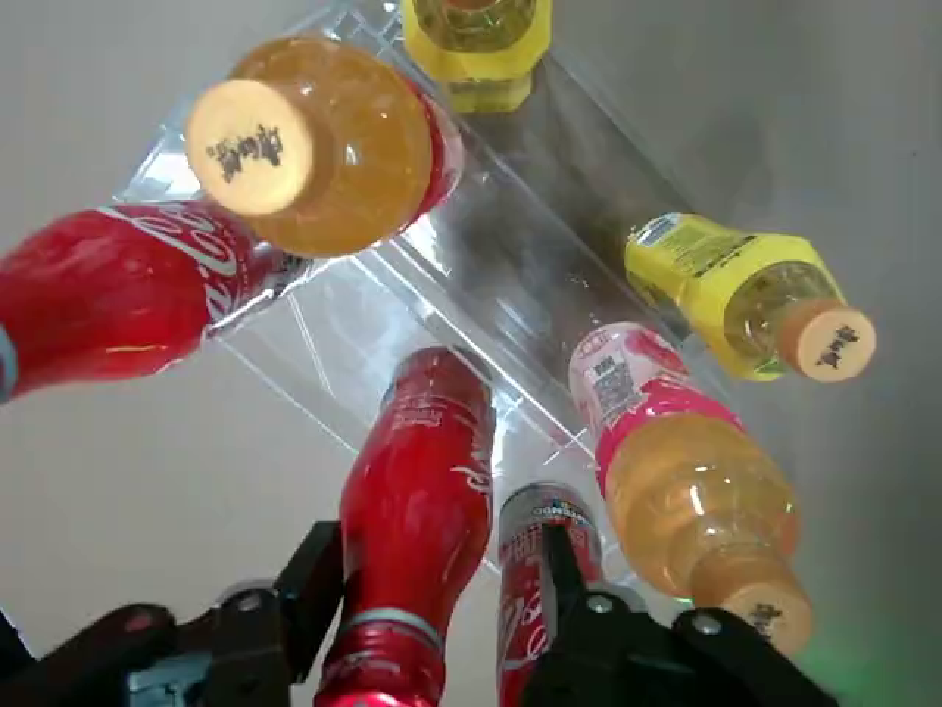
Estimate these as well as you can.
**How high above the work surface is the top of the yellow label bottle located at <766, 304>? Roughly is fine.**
217 millimetres

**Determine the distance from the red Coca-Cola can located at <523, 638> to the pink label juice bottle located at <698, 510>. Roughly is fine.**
84 millimetres

